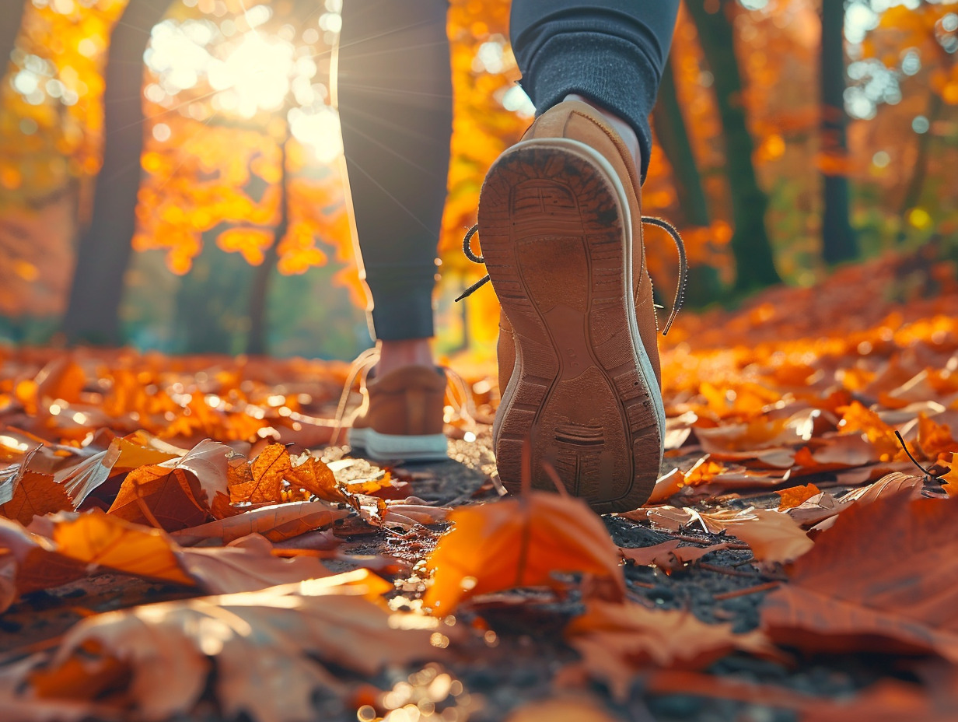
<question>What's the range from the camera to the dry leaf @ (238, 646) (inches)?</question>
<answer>The distance between the lens and the dry leaf @ (238, 646) is 19 inches.</answer>
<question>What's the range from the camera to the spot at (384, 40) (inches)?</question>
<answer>The distance between the lens and the spot at (384, 40) is 39 inches.</answer>
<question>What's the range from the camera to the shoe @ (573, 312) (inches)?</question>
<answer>The distance between the lens and the shoe @ (573, 312) is 29 inches.</answer>
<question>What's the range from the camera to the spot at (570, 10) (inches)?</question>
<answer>The distance between the lens and the spot at (570, 10) is 32 inches.</answer>
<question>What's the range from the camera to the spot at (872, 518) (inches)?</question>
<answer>The distance between the lens and the spot at (872, 518) is 22 inches.</answer>
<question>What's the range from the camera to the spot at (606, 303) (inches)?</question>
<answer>The distance between the lens and the spot at (606, 303) is 29 inches.</answer>
